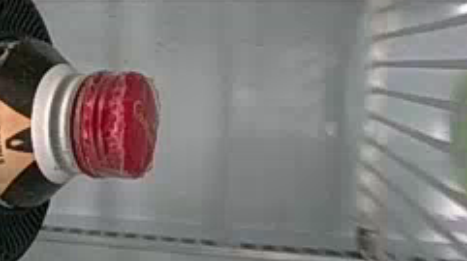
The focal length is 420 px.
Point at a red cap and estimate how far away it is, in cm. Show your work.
Pixel: (117, 99)
Opposite edges: (115, 74), (115, 176)
Size in pixels = 176 - 74 = 102 px
True size ~ 3.7 cm
Distance from the camera = focal length * true size / size in pixels = 420 * 3.7 / 102 = 15.2 cm
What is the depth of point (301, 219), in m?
0.318
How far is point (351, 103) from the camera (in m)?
0.307
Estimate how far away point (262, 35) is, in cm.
30.8
